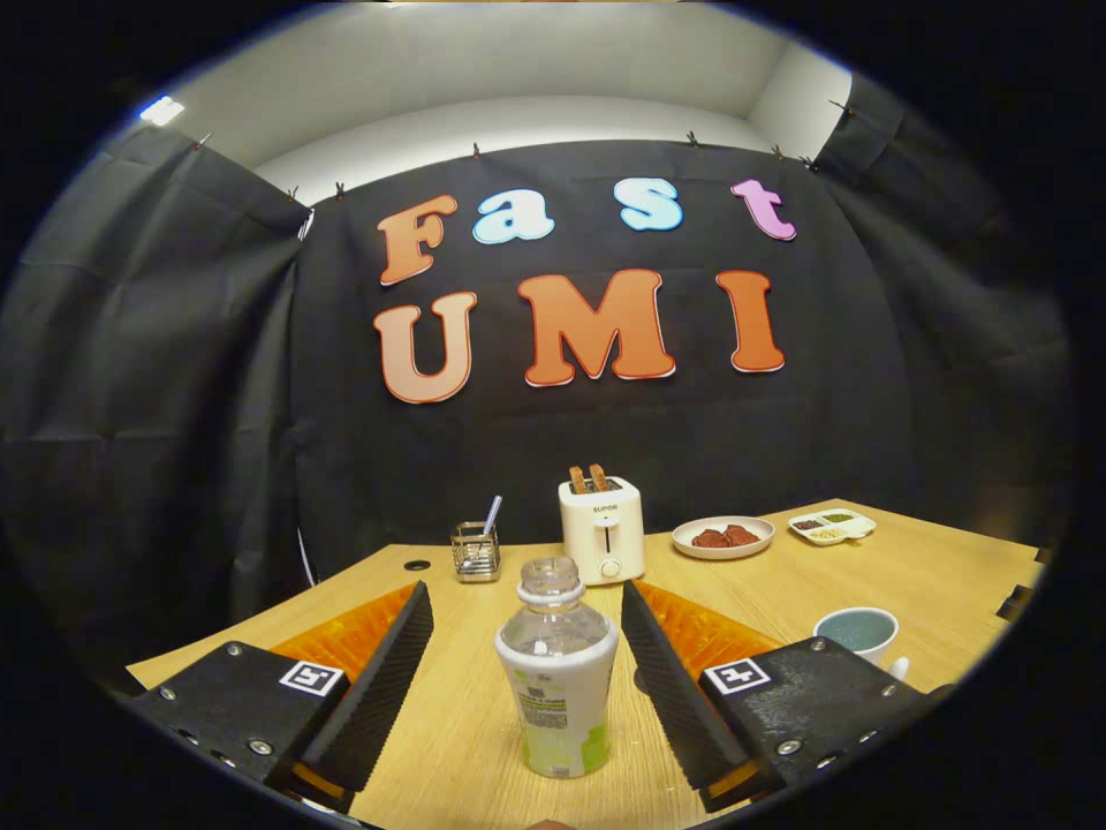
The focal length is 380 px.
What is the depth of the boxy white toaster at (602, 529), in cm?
51.9
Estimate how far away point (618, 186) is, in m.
0.837
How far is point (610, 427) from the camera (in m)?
0.802
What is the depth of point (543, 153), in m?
0.895
